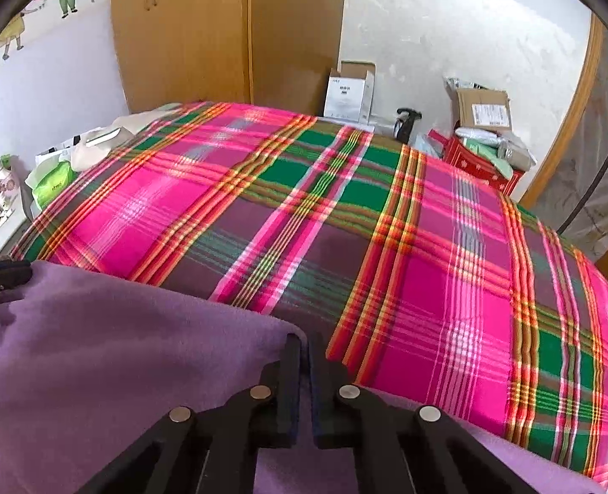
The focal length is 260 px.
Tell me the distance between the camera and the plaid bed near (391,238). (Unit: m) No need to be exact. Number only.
0.18
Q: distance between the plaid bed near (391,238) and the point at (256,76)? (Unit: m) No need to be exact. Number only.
0.67
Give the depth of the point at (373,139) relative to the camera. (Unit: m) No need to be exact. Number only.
0.29
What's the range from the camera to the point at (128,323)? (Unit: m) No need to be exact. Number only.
0.12
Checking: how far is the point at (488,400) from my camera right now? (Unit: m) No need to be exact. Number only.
0.11
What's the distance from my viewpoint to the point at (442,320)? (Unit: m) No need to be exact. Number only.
0.14
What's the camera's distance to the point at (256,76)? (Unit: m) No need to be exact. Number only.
0.61
